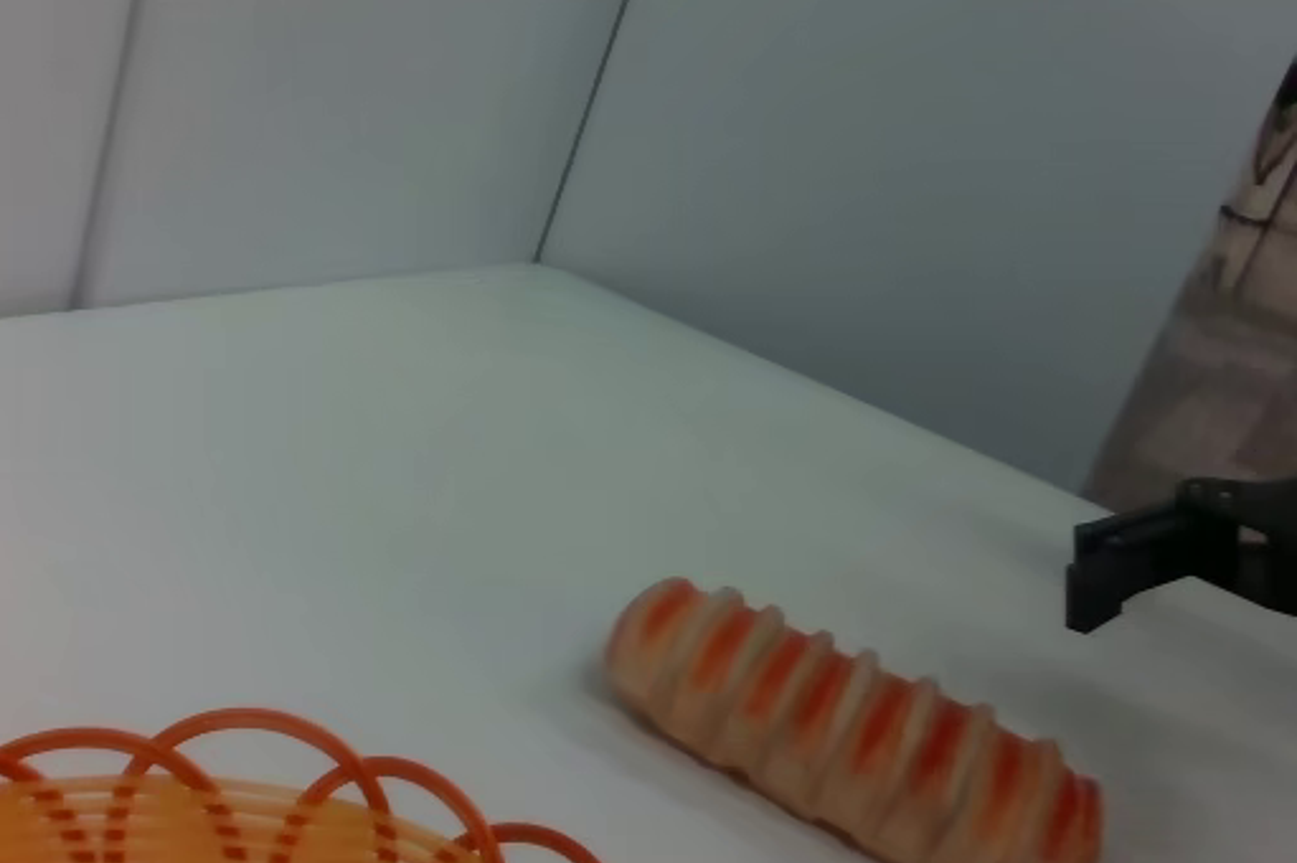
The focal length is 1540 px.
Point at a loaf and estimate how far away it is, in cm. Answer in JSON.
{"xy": [866, 752], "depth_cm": 39.4}
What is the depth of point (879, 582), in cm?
60.0
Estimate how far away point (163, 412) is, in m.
0.544
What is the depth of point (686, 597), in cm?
43.4
